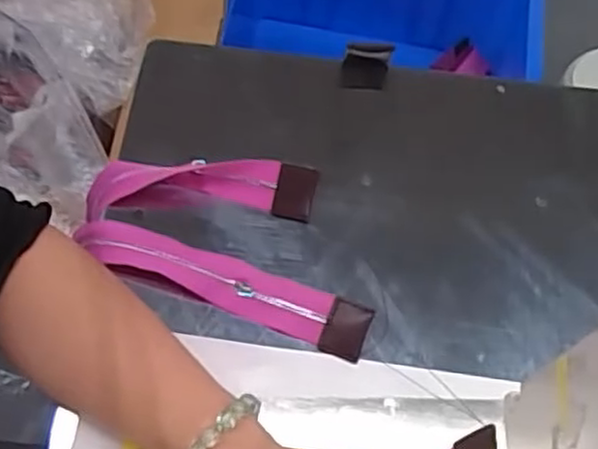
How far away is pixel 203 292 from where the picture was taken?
454 mm

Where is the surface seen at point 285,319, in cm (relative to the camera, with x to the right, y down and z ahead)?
(-0.8, 5.9, 45.3)

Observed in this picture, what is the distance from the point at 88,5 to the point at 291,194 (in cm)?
38.7

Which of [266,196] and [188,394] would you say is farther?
[266,196]

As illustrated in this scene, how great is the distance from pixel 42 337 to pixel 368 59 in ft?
1.027

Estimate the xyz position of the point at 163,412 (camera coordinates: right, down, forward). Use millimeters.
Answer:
(-67, 93, 358)

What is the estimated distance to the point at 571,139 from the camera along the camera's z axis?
20.99 inches

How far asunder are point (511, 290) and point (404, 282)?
0.069 m

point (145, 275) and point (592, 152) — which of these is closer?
point (145, 275)

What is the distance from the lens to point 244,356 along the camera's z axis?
44.3 centimetres

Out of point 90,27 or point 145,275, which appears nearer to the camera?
point 145,275

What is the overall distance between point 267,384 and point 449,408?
0.108 meters

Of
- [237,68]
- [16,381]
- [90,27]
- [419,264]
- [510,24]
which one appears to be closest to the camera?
[419,264]

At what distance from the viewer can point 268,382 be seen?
436mm

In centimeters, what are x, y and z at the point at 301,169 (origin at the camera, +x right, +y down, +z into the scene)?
(0.2, -3.6, 48.0)

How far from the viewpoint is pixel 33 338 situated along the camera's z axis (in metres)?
0.385

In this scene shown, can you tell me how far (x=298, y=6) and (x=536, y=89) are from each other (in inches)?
20.58

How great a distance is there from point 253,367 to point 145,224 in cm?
12.0

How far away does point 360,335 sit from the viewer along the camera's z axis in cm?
44.8

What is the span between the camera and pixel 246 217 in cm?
48.5

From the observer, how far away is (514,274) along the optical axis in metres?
0.486

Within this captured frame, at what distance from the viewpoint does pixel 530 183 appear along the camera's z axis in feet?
1.691

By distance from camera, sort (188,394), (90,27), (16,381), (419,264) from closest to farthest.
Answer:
1. (188,394)
2. (419,264)
3. (16,381)
4. (90,27)
